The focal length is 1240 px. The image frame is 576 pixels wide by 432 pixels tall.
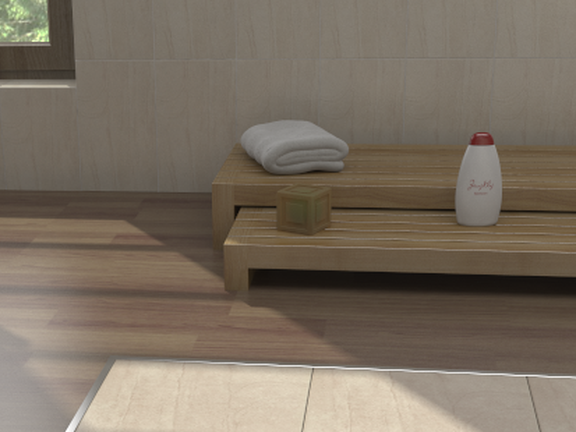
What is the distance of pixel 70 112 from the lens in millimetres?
4657

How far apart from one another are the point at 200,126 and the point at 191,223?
504mm

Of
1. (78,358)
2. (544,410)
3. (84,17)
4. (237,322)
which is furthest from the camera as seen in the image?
(84,17)

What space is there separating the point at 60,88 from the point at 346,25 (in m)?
1.08

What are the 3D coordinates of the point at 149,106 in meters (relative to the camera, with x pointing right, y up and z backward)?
(-0.52, 0.41, -4.63)

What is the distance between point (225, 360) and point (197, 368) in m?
0.08

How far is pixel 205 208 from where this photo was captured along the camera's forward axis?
176 inches

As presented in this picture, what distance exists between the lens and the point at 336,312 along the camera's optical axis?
340 centimetres

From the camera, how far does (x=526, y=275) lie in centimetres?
350

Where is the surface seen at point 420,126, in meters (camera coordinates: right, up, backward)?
(0.47, 0.32, -4.57)

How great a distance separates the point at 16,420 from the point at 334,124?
219 cm

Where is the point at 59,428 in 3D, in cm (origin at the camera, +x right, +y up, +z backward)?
(-50, -47, -266)

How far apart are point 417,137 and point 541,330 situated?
1.44 metres

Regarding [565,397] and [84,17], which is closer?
[565,397]

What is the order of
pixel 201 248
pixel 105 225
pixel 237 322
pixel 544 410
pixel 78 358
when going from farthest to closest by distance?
pixel 105 225 → pixel 201 248 → pixel 237 322 → pixel 78 358 → pixel 544 410

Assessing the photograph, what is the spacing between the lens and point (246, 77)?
457cm

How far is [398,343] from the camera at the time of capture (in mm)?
3178

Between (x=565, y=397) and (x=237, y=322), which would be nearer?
(x=565, y=397)

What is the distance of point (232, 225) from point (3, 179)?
4.07 ft

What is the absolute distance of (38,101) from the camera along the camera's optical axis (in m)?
4.66

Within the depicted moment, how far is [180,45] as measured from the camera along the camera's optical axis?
15.0ft

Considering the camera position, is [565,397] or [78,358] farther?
[78,358]

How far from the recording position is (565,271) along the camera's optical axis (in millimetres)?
3486
